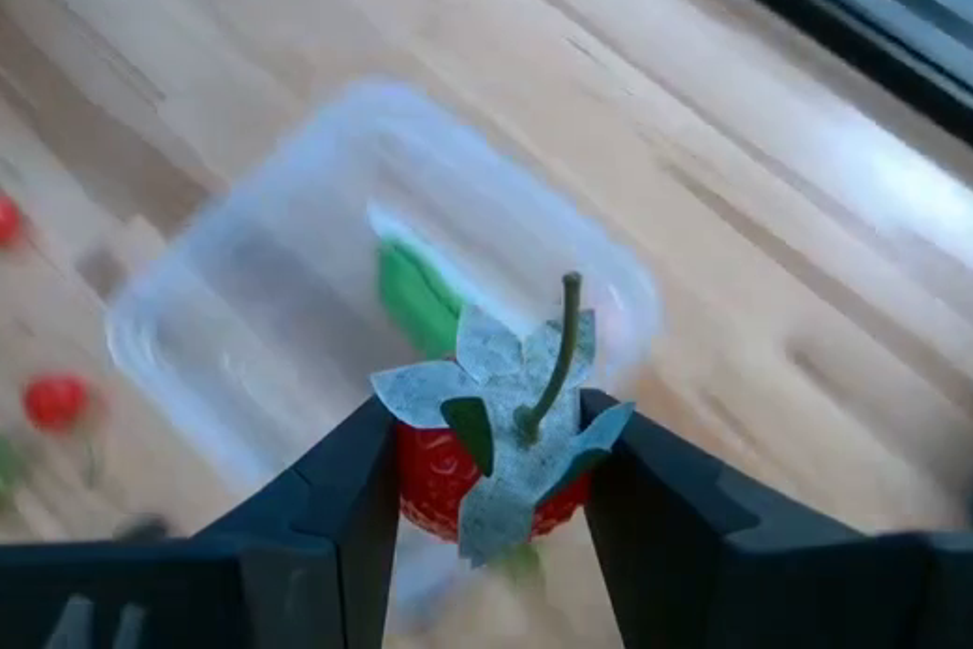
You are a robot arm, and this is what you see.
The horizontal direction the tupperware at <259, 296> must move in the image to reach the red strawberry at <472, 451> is right.
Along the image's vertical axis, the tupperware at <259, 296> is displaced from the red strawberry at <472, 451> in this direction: up.
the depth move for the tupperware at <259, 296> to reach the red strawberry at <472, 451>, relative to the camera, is closer
